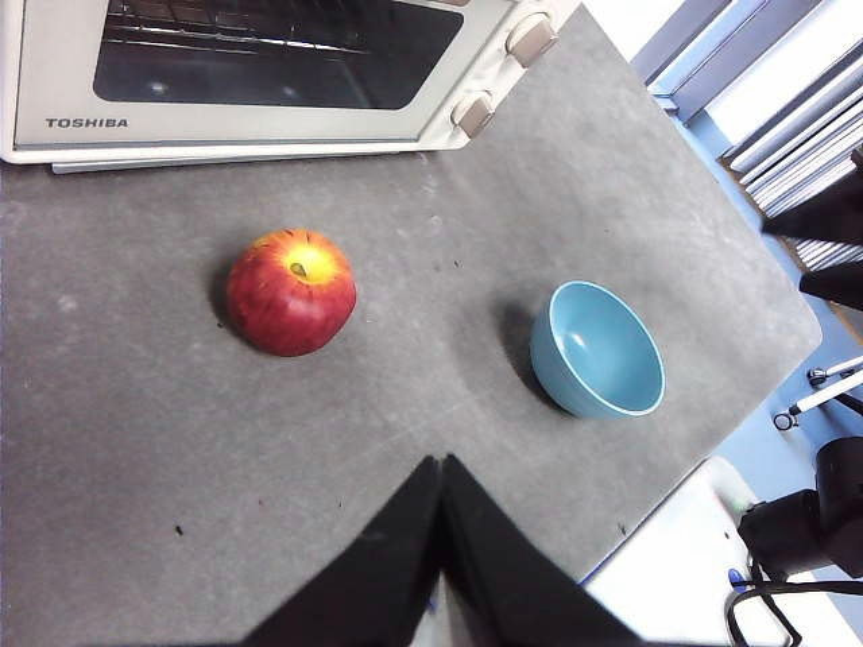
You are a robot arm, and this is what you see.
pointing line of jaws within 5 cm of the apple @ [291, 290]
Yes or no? No
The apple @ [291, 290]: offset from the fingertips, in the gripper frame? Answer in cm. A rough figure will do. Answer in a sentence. Using the gripper's own axes, the move from the fingertips to the apple @ [291, 290] is 8 cm to the left, 3 cm down and 22 cm forward.
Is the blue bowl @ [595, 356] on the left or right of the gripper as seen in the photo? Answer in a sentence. That's right.
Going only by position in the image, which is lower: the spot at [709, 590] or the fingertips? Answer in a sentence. The spot at [709, 590] is lower in the image.
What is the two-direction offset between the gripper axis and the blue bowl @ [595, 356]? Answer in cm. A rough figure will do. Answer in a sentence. You'd move 13 cm to the right and 15 cm down.
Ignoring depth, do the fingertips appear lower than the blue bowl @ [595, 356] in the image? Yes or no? Yes.
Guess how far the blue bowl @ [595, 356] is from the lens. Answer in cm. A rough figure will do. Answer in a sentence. I'd estimate 54 cm.
